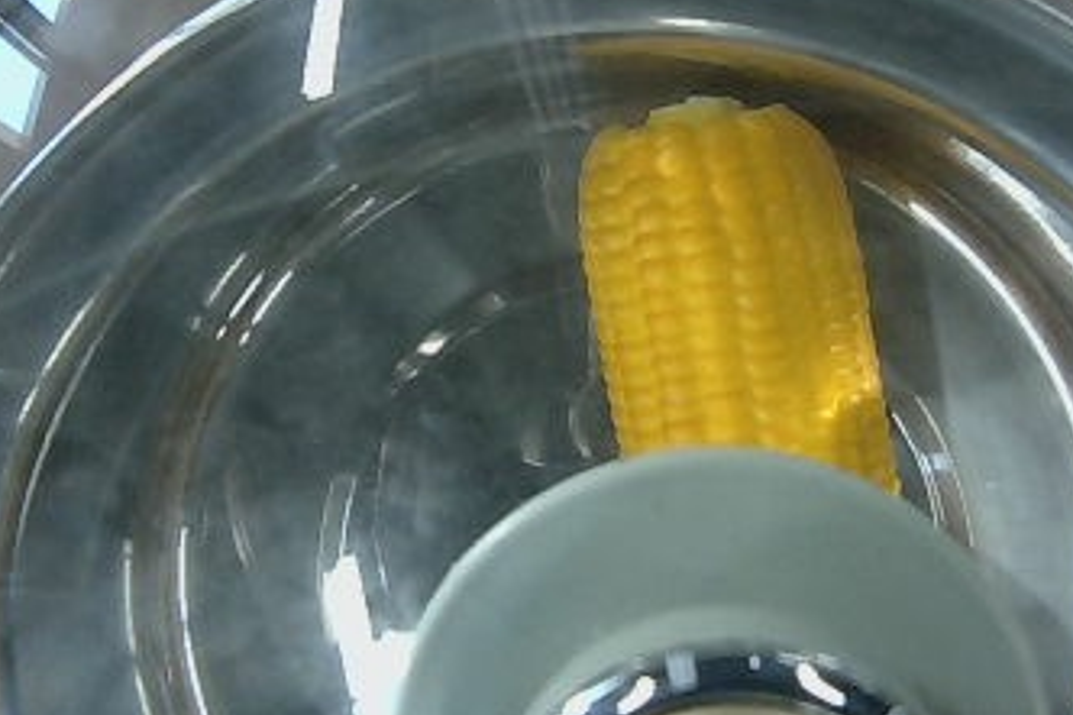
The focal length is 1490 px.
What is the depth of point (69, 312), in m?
0.23
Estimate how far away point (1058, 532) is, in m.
0.28
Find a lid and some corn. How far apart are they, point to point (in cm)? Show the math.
Lid: pixel (179, 328), depth ≈ 25.4 cm
Corn: pixel (722, 263), depth ≈ 25.4 cm
Difference in the image plane ≈ 9.3 cm
Depth difference = 25.4 - 25.4 = 0.0 cm
Total distance = √(difference in the image plane² + depth difference²) = √(9.3² + 0.0²) = 9.3 cm
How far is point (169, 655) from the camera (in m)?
0.26
